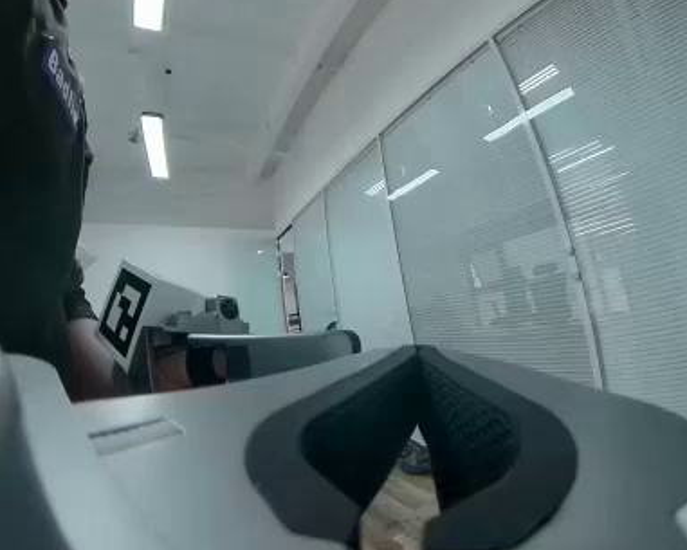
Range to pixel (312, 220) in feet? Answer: 11.6 ft
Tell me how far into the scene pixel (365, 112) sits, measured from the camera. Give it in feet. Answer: 7.3 ft
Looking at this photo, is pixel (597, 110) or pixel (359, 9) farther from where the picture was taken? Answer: pixel (359, 9)
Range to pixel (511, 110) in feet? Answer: 3.3 ft
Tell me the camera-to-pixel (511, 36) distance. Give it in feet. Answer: 2.9 ft
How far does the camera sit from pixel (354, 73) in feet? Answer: 7.9 ft
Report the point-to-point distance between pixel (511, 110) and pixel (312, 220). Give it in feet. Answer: 9.2 ft
